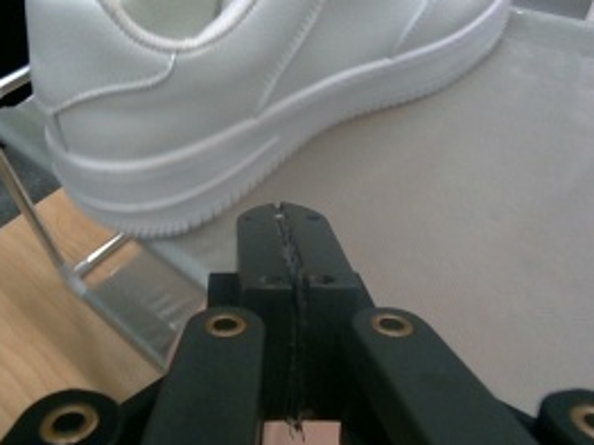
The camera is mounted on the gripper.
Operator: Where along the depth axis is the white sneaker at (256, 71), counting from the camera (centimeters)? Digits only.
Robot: 18.2
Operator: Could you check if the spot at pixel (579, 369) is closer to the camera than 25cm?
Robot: Yes
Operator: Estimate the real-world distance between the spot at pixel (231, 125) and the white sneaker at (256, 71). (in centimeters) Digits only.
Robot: 2.2
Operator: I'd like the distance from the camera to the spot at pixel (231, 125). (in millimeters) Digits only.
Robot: 187
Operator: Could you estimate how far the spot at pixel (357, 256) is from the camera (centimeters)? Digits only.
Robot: 19.9
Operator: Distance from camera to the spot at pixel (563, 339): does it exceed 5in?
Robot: Yes
